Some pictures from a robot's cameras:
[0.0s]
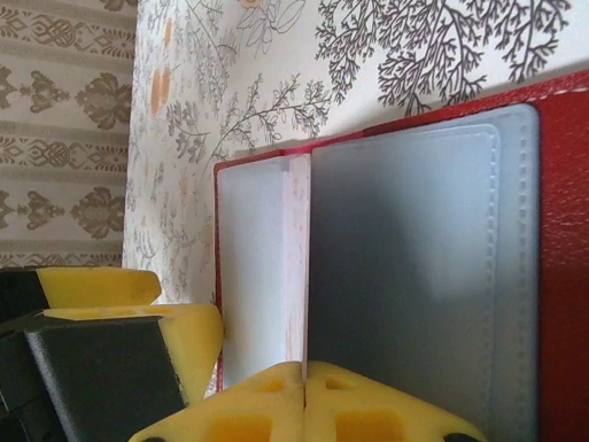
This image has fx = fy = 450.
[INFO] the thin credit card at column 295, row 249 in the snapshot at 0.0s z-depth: 13.3 cm
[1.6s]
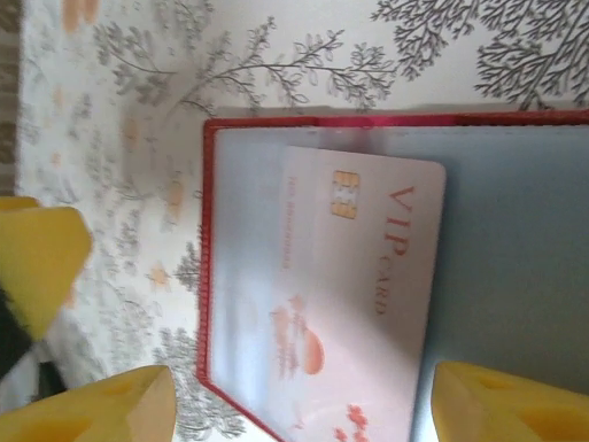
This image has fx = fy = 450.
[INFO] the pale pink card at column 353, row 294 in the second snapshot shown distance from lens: 12.3 cm
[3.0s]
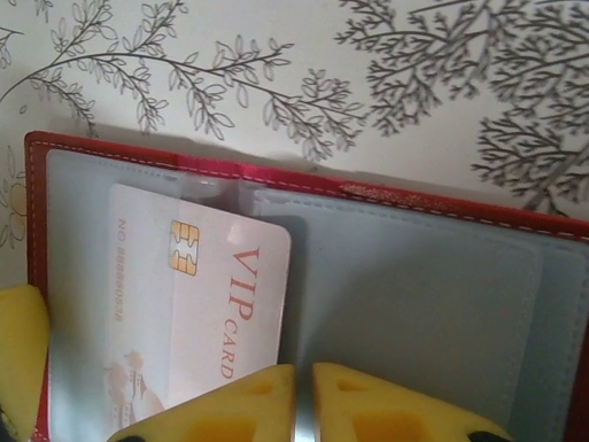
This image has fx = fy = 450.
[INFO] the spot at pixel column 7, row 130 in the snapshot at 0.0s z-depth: 51.1 cm
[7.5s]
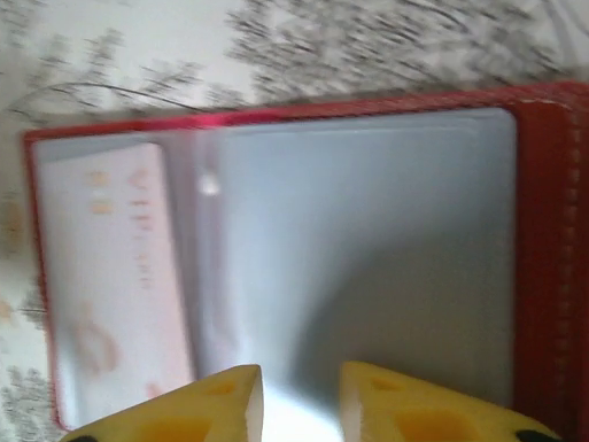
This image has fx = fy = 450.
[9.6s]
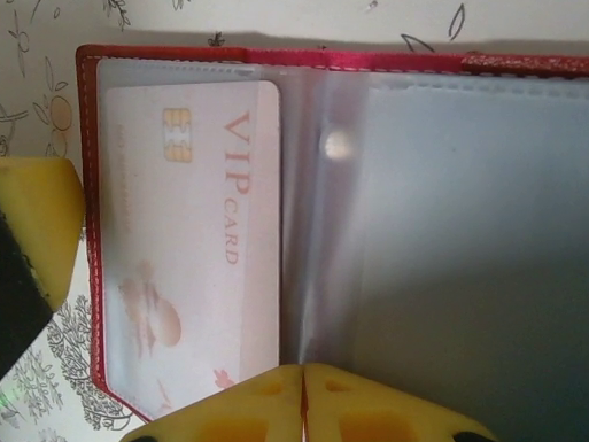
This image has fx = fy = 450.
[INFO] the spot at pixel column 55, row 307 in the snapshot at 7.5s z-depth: 15.7 cm
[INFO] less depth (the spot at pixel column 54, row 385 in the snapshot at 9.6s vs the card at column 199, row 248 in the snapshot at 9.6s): the card at column 199, row 248 in the snapshot at 9.6s
